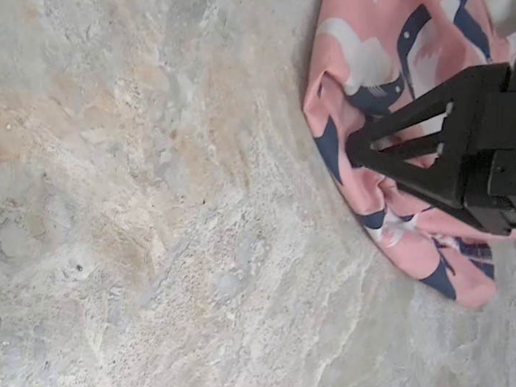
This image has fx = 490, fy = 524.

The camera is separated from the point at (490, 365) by 0.491 m.
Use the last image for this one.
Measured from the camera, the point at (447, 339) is 0.435 m away.
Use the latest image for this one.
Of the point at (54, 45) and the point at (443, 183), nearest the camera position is the point at (54, 45).
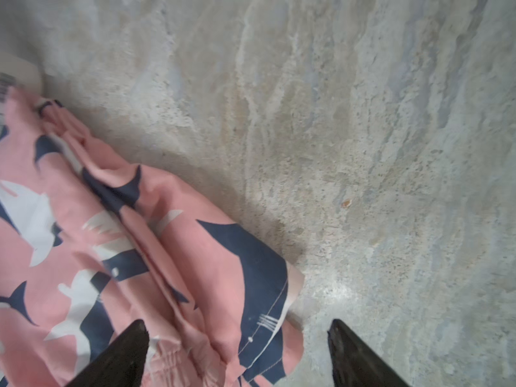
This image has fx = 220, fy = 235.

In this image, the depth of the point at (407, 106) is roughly 0.141 m.
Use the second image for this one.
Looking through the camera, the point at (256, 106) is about 0.147 m away.
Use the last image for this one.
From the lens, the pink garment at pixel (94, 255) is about 0.117 m away.
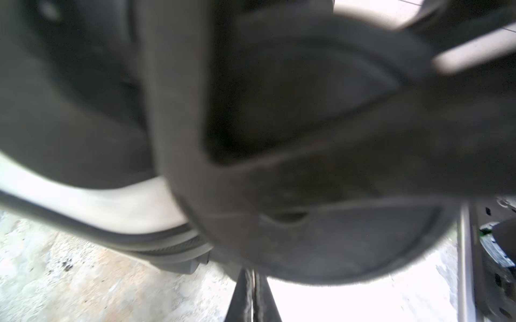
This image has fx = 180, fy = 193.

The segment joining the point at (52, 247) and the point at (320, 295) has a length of 0.269 m.
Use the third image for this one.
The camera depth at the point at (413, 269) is 0.214 m.
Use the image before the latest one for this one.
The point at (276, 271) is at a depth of 0.132 m.
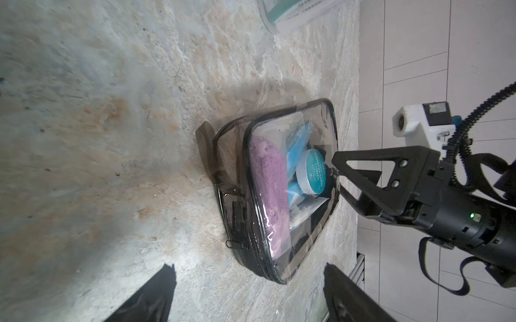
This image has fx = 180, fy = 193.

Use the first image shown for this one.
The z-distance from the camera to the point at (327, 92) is 0.335 m.
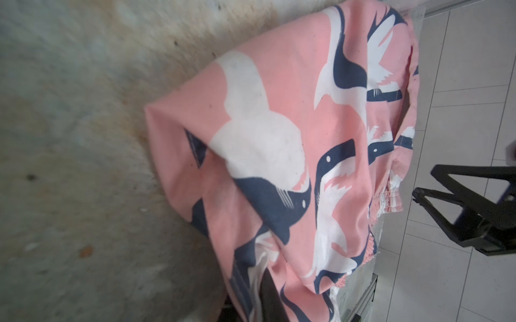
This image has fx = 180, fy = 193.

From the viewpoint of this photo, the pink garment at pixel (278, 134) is 0.073 m away.
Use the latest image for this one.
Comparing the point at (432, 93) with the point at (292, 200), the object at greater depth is the point at (432, 93).
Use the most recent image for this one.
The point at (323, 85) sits 0.116 m from the camera.
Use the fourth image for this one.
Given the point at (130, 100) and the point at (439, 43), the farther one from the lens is the point at (439, 43).
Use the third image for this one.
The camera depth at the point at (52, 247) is 0.175 m.
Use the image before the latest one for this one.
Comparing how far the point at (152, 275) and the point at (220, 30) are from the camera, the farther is the point at (220, 30).
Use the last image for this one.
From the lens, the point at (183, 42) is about 0.065 m away.
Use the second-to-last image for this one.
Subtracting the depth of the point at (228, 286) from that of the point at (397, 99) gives 0.306 m.
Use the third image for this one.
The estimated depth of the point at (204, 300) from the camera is 0.166 m.
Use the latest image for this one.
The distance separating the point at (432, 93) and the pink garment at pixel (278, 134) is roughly 0.663 m.
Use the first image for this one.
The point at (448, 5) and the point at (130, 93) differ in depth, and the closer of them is the point at (130, 93).
